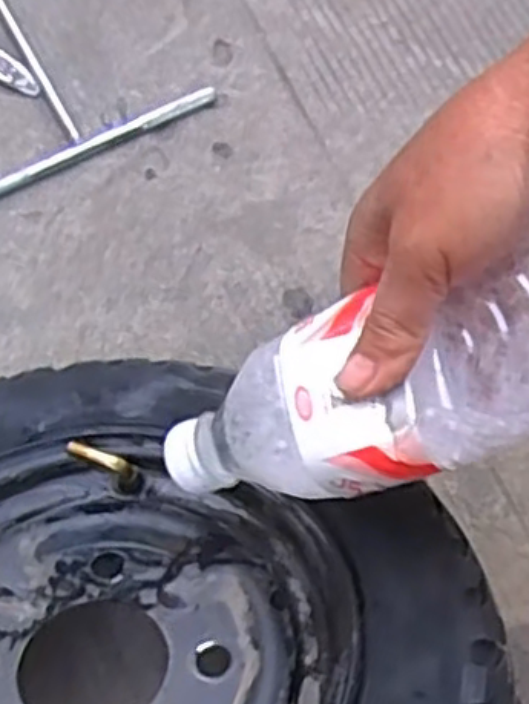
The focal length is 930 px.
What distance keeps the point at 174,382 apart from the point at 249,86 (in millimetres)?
237

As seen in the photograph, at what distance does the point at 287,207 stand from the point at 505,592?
258 millimetres

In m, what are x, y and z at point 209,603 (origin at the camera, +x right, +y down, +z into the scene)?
(-0.024, 0.109, 0.395)

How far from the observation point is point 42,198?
569 millimetres

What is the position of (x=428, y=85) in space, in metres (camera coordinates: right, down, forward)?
(0.105, -0.170, 0.603)

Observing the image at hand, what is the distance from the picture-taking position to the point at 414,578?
36.4cm

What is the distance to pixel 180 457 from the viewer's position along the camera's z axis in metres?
0.388

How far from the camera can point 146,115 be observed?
1.910 ft

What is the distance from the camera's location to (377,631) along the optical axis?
35.2 cm

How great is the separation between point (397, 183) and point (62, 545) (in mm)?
226

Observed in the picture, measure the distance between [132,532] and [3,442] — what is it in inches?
2.93

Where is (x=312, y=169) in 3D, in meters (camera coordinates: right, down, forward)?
(0.030, -0.112, 0.581)

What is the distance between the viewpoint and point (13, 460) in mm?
433

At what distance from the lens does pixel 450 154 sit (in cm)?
29.7

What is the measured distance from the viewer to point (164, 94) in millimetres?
597

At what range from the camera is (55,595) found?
1.323 feet

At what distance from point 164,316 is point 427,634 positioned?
26.7 cm
